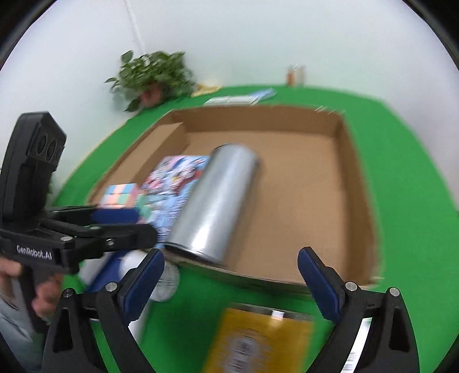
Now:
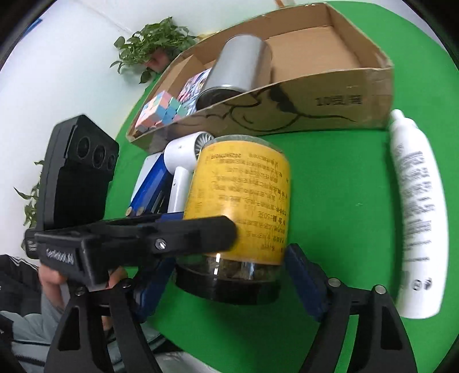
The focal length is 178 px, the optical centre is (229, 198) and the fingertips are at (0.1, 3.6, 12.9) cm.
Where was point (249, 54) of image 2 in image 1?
[237, 184]
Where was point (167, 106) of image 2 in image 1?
[132, 207]
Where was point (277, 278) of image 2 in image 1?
out of view
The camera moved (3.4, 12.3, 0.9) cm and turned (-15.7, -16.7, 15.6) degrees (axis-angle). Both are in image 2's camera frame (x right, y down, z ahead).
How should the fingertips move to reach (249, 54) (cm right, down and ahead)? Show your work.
Same point in image 1: (237, 184)
Lens distortion: too large to triangulate
Depth ~ 20.0 cm
Right of the camera ~ 3.0 cm
Down from the camera ~ -21.6 cm
From the fingertips = (right, down, depth) - fingertips = (3.0, -21.6, 20.0) - (0.1, 3.6, 12.9) = (2.9, -25.2, 7.1) cm
If I closed now, would that point be between the fingertips? no
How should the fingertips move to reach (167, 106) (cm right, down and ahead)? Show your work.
Same point in image 1: (132, 207)
Lens distortion: too large to triangulate
Depth ~ 27.1 cm
Right of the camera ~ -11.0 cm
Down from the camera ~ -16.3 cm
From the fingertips = (right, down, depth) - fingertips = (-11.0, -16.3, 27.1) - (0.1, 3.6, 12.9) = (-11.1, -19.9, 14.2) cm
If I closed now, would that point be between the fingertips? no
